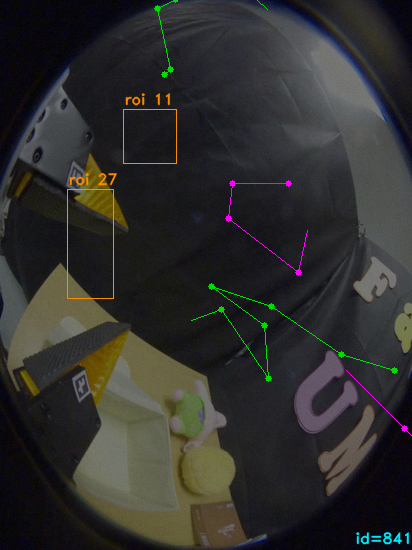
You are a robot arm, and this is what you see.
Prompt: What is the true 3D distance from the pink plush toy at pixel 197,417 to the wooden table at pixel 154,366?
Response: About 23.7 centimeters.

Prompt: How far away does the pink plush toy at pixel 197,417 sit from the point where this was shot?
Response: About 40.4 centimeters.

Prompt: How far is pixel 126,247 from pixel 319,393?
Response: About 100.7 centimeters.

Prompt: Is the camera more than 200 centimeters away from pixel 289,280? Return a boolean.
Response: False

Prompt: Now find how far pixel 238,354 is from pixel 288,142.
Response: About 100.2 centimeters.

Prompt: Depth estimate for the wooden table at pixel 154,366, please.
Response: About 54.5 centimeters.

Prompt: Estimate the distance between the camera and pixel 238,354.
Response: About 90.7 centimeters.

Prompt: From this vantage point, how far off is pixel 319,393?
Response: About 50.5 centimeters.

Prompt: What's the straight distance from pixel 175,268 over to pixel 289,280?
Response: About 55.4 centimeters.

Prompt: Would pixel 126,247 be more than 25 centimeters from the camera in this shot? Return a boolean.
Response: True

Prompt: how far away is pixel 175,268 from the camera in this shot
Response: About 62.1 centimeters.

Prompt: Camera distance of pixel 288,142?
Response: About 49.2 centimeters.

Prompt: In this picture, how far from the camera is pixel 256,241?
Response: About 63.4 centimeters.

